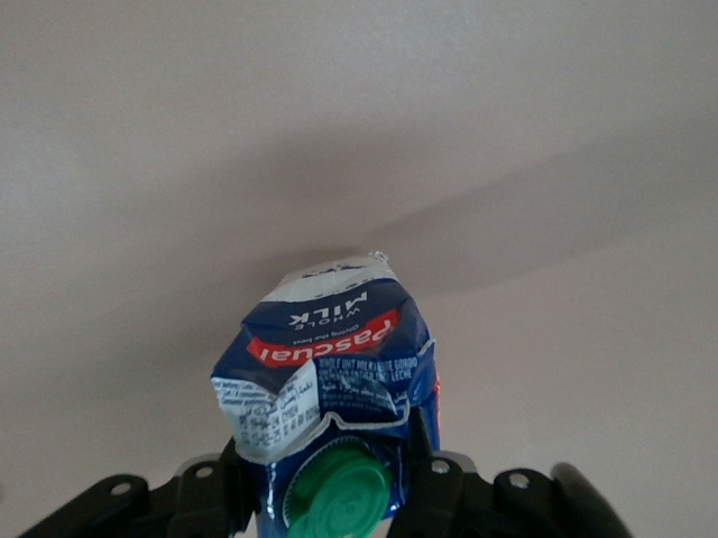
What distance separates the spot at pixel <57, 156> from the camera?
35.0 cm.

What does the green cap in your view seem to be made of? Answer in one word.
Plastic

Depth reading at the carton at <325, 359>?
13.2 cm.

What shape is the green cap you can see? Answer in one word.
Round

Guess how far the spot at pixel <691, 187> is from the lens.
35.8 cm.

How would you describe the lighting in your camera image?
Dim, with soft shadows

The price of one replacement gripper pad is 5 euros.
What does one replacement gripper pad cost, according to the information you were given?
5 euros

